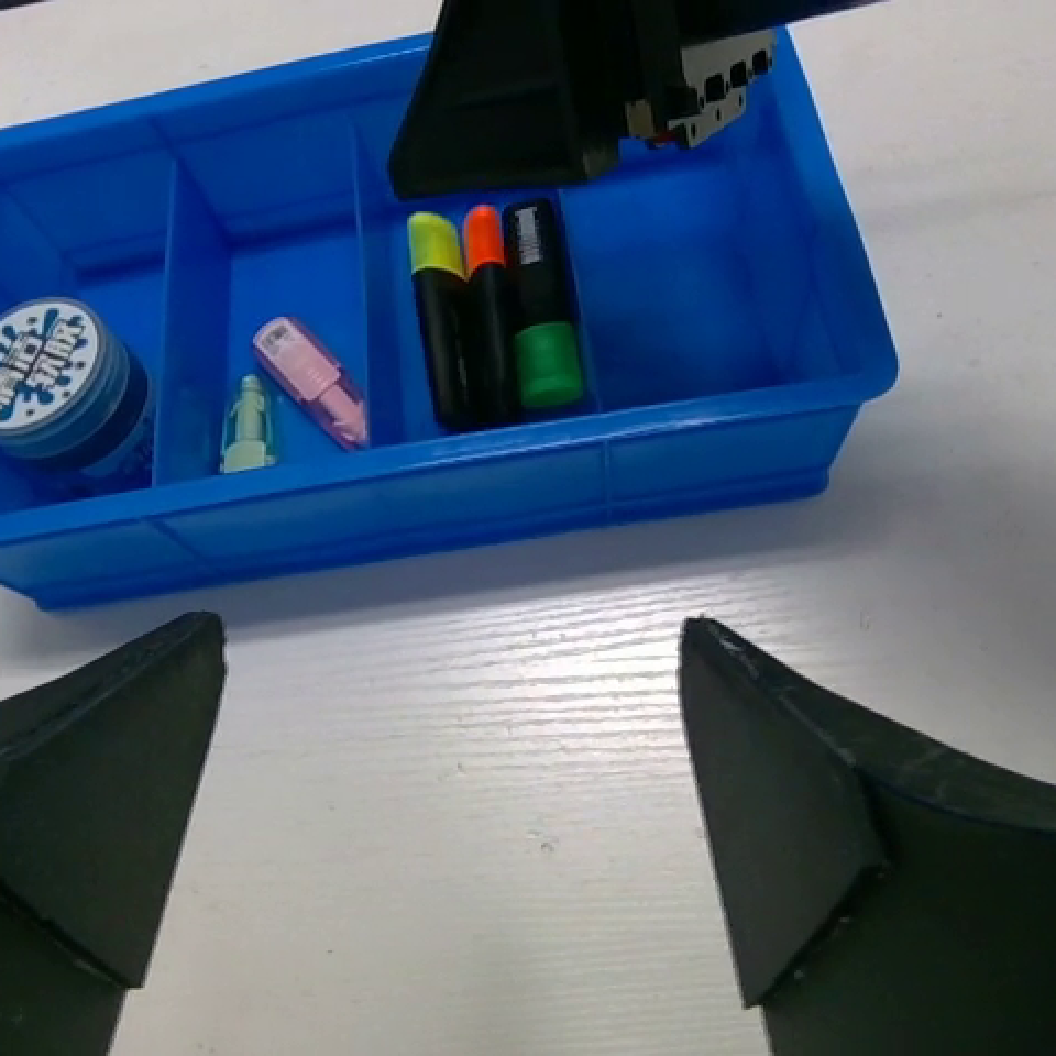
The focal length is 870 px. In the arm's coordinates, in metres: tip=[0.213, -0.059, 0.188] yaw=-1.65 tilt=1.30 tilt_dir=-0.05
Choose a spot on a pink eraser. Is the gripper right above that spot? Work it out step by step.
Pink eraser: at (291, 353)
Where the gripper would land: (528, 779)
Offset right in the image ≈ -0.100 m
Offset up in the image ≈ 0.183 m
Image right, in the arm's axes = (cos(yaw), sin(yaw)) = (cos(-1.65), sin(-1.65)) = (-0.079, -0.997)
Image up, in the arm's axes = (-sin(yaw), cos(yaw)) = (0.997, -0.079)
Move = offset right · image right + offset up · image up = -0.100 · (-0.079, -0.997) + 0.183 · (0.997, -0.079) = (0.190, 0.085) m
Goal = tip + move = (0.213, -0.059) + (0.190, 0.085) = (0.403, 0.026) m
Length of the move = √(0.190² + 0.085²) = 0.208 m
Lined up (within 0.02 m)? 0.208 ≥ 0.02, so no
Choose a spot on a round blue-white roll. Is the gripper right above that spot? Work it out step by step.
Round blue-white roll: at (51, 386)
Where the gripper would land: (528, 779)
Offset right in the image ≈ -0.172 m
Offset up in the image ≈ 0.138 m
Image right, in the arm's axes = (cos(yaw), sin(yaw)) = (cos(-1.65), sin(-1.65)) = (-0.079, -0.997)
Image up, in the arm's axes = (-sin(yaw), cos(yaw)) = (0.997, -0.079)
Move = offset right · image right + offset up · image up = -0.172 · (-0.079, -0.997) + 0.138 · (0.997, -0.079) = (0.151, 0.161) m
Goal = tip + move = (0.213, -0.059) + (0.151, 0.161) = (0.364, 0.102) m
Length of the move = √(0.151² + 0.161²) = 0.221 m
Lined up (within 0.02 m)? 0.221 ≥ 0.02, so no
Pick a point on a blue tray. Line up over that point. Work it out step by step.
Blue tray: at (210, 210)
Where the gripper would land: (528, 779)
Offset right in the image ≈ -0.143 m
Offset up in the image ≈ 0.260 m
Image right, in the arm's axes = (cos(yaw), sin(yaw)) = (cos(-1.65), sin(-1.65)) = (-0.079, -0.997)
Image up, in the arm's axes = (-sin(yaw), cos(yaw)) = (0.997, -0.079)
Move = offset right · image right + offset up · image up = -0.143 · (-0.079, -0.997) + 0.260 · (0.997, -0.079) = (0.271, 0.122) m
Goal = tip + move = (0.213, -0.059) + (0.271, 0.122) = (0.484, 0.063) m
Length of the move = √(0.271² + 0.122²) = 0.297 m
Lined up before the move (within 0.02 m)? 0.297 ≥ 0.02, so no
